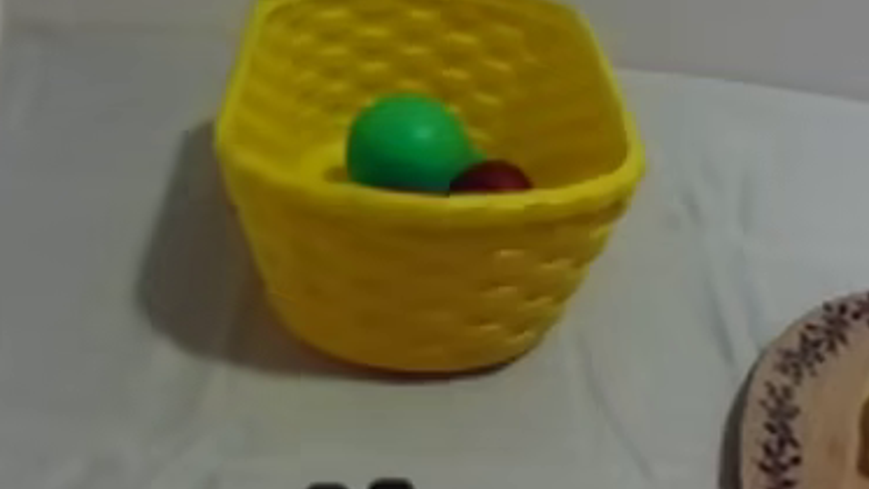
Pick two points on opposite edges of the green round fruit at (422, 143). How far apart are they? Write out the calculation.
True size ≈ 6.4 cm
Edges: (348, 143), (471, 143)
Size in pixels = 471 − 348 = 123 px
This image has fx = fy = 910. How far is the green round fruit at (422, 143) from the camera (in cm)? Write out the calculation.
Distance = focal length × true size / size in pixels = 910 × 6.4 / 123 = 47.3 cm
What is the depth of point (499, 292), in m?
0.358
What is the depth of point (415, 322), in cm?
36.9
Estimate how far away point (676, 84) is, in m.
0.628
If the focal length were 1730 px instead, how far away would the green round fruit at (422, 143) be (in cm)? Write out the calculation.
Distance = focal length × true size / size in pixels = 1730 × 6.4 / 123 = 90.0 cm
